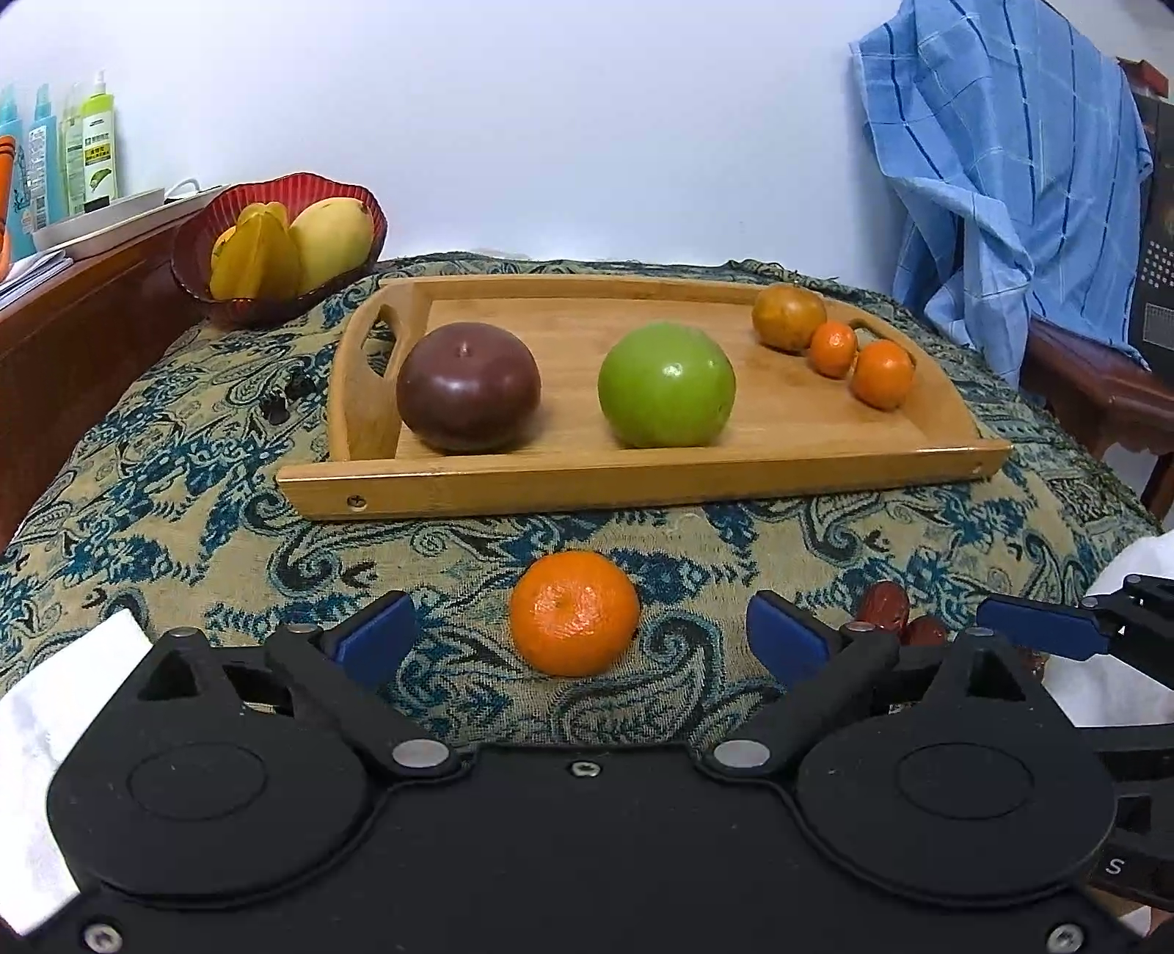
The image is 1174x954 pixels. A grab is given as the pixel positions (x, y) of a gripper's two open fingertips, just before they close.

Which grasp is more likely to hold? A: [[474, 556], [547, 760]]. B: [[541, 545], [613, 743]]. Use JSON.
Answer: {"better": "B", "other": "slips"}

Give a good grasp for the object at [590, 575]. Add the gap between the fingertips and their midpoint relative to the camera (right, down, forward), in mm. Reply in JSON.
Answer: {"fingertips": [[477, 622], [662, 640]], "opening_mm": 62, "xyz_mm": [-5, 55, 174]}

